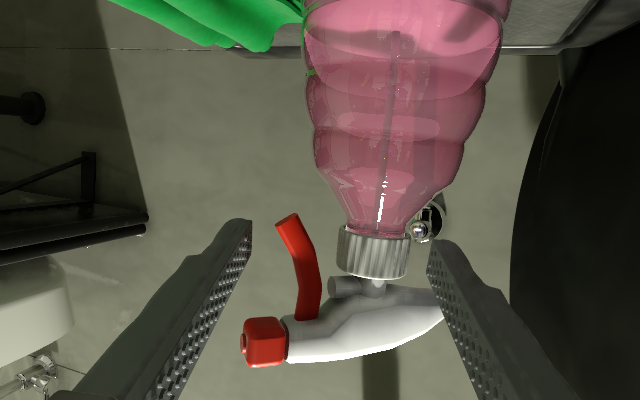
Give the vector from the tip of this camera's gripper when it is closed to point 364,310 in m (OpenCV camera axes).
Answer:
(0.011, 0.028, -0.001)

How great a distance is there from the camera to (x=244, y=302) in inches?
23.73

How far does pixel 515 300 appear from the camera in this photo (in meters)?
0.398

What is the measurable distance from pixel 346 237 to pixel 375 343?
5.0 centimetres

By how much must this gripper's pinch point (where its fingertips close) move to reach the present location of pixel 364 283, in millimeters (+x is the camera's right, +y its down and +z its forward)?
(11, 17, 2)

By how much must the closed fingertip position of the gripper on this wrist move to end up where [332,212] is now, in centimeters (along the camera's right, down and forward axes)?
(0.9, -0.2, 37.9)

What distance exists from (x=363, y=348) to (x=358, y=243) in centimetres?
4.8

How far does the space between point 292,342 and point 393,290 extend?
0.173 feet

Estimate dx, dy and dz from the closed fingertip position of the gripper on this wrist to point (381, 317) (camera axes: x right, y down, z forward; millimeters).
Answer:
(19, 32, 3)

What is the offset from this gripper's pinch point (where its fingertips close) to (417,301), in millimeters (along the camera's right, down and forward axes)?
(37, 27, 12)

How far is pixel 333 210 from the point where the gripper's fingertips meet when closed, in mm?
378

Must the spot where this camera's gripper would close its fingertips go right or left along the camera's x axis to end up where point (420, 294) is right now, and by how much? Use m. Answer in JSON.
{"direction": "right", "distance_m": 0.040}

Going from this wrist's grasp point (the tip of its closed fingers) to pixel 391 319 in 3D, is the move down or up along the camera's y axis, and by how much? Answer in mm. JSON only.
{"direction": "down", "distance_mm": 34}

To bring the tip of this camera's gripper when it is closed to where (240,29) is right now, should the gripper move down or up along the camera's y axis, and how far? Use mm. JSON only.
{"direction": "up", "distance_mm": 150}

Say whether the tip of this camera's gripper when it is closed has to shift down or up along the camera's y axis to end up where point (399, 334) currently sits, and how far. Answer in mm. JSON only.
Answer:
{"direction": "down", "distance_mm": 42}

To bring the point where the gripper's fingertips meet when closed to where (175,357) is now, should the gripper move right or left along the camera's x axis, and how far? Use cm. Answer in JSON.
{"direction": "left", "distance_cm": 4.3}

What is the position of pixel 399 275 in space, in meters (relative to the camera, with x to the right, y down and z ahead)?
(0.034, 0.033, 0.164)

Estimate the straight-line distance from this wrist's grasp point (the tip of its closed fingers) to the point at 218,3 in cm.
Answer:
19.4

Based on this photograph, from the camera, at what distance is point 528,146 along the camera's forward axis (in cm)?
46.2

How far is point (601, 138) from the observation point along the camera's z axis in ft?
0.960
